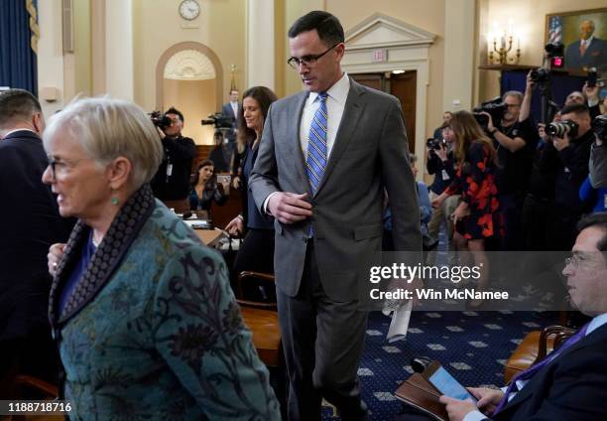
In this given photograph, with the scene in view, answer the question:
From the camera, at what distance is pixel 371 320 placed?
4.59 meters

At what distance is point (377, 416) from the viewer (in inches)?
115

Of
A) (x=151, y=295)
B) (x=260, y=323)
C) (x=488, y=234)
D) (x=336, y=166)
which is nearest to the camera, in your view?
(x=151, y=295)

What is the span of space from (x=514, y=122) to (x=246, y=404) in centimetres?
459

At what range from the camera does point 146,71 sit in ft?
44.6

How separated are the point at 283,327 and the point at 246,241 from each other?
95 centimetres

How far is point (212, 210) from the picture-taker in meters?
4.84

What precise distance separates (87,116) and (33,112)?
152 centimetres

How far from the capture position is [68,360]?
3.69 feet

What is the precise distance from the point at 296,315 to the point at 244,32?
40.2 feet

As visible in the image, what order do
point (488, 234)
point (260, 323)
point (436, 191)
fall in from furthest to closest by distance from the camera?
point (436, 191), point (488, 234), point (260, 323)

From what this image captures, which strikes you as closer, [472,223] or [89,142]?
[89,142]

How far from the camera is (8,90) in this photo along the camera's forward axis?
8.50 feet

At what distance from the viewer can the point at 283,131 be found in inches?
88.9

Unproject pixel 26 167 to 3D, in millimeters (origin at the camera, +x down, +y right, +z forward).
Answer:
(-156, -1000, 2307)

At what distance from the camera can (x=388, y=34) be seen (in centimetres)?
1064

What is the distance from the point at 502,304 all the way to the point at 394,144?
3241 mm

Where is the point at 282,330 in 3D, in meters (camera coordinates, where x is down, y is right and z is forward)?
(0.43, -0.08, 2.30)

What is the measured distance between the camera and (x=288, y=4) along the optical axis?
11289 millimetres

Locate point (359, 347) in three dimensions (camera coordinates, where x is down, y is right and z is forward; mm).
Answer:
(470, 193, 2201)

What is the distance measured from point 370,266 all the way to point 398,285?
118 millimetres

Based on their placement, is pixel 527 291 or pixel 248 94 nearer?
pixel 248 94

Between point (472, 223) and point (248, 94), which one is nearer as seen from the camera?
point (248, 94)
